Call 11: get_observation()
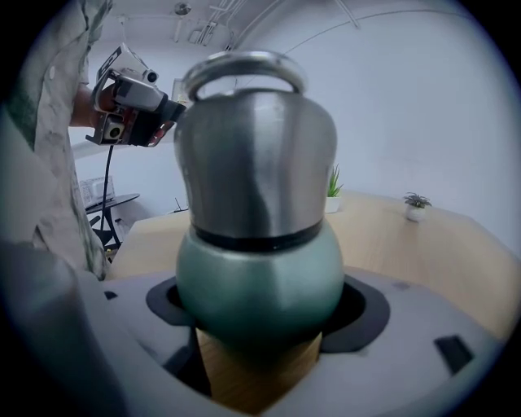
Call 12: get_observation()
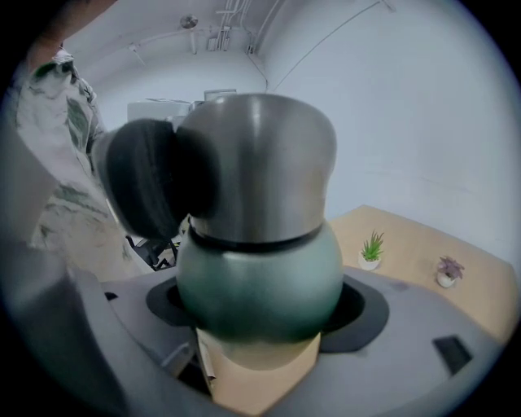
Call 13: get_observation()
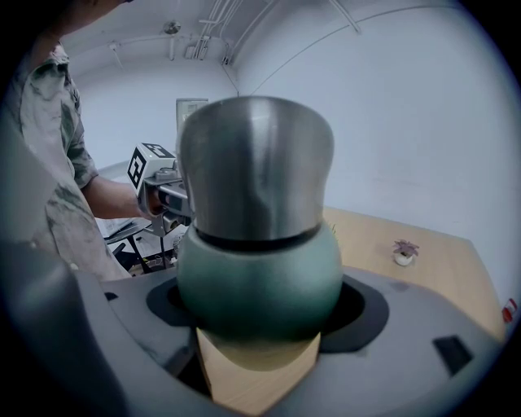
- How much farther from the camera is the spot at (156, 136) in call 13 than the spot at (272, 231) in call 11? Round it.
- 114 cm
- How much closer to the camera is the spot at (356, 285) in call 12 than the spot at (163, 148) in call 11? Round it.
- 121 cm
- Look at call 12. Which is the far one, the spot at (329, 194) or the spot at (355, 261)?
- the spot at (329, 194)
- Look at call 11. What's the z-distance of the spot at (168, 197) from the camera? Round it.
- 143 cm
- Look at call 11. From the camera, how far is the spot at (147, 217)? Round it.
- 134 cm
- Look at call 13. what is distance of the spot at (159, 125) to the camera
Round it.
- 118 cm
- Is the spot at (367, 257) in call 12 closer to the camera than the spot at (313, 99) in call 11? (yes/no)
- yes
